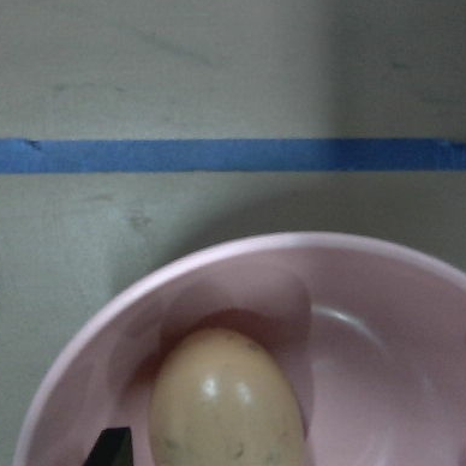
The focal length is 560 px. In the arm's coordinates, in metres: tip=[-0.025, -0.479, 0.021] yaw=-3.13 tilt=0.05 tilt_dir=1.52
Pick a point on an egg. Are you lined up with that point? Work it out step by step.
Egg: at (225, 417)
Going straight down, the gripper lands at: (297, 438)
Error right in the picture ≈ -0.020 m
Error up in the picture ≈ 0.014 m
Picture right, in the arm's axes = (cos(yaw), sin(yaw)) = (cos(-3.13), sin(-3.13)) = (-1.000, -0.012)
Picture up, in the arm's axes = (-sin(yaw), cos(yaw)) = (0.012, -1.000)
Move = error right · picture right + error up · picture up = -0.020 · (-1.000, -0.012) + 0.014 · (0.012, -1.000) = (0.020, -0.014) m
Target = tip + move = (-0.025, -0.479) + (0.020, -0.014) = (-0.005, -0.493) m
Distance to move = √(0.020² + (-0.014)²) = 0.024 m
Lined up (within 0.02 m)? 0.024 ≥ 0.02, so no
